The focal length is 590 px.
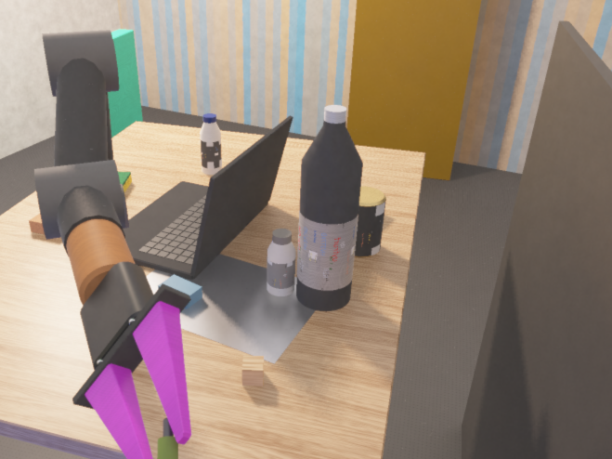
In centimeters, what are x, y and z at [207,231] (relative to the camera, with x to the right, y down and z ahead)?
(-15.8, 0.4, 94.0)

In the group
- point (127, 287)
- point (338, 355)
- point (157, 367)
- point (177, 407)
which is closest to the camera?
point (177, 407)

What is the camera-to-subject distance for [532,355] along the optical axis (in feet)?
3.59

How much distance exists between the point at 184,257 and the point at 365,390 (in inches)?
15.99

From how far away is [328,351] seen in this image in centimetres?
84.3

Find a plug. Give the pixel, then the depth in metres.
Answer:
(167, 446), 0.293 metres

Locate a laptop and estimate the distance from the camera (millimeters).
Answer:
[224, 214], 982 millimeters

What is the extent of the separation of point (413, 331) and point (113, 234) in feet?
6.63

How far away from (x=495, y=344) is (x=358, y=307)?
715 millimetres

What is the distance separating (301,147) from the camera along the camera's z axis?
151.9 centimetres

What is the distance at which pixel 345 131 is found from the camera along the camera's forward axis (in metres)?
0.81

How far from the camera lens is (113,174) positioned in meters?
0.49

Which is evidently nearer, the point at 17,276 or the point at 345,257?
the point at 345,257

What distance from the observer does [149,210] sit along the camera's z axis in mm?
1164

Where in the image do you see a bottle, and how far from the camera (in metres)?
[328,215], 0.839 metres

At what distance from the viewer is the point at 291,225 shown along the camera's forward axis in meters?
1.16

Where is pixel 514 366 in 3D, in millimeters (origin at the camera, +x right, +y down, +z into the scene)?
(425, 279, 1235)

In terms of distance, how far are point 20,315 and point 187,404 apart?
0.69m

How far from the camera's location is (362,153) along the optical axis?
1.49 metres

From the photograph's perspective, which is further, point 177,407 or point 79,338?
point 79,338
